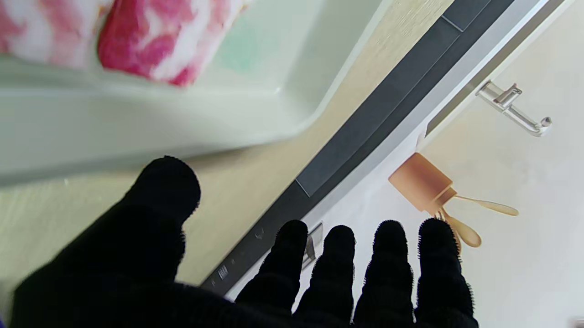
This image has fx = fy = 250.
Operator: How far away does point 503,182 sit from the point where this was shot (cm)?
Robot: 33.6
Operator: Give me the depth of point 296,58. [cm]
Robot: 22.3
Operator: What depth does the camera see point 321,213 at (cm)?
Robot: 45.3
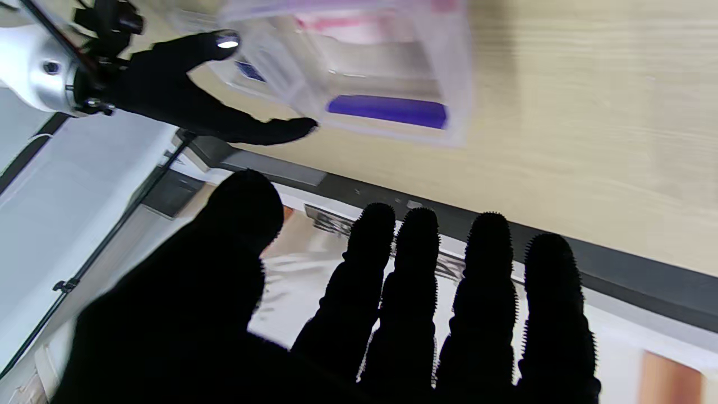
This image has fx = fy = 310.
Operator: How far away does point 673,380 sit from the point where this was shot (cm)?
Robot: 37.6
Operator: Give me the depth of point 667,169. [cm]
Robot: 26.1
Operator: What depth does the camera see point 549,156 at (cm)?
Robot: 31.4
